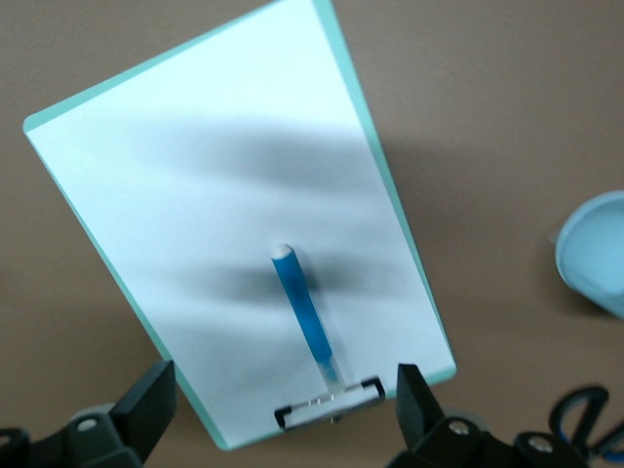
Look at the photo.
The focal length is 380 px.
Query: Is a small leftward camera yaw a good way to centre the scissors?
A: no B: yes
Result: A
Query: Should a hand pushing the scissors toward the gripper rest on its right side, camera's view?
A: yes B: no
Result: A
